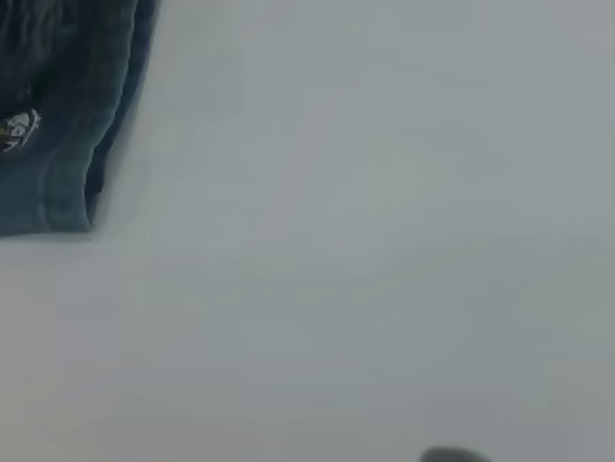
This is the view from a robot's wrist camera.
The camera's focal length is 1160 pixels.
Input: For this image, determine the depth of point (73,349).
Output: 48.5cm
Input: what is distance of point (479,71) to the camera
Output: 52.7cm
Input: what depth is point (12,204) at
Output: 50.8cm
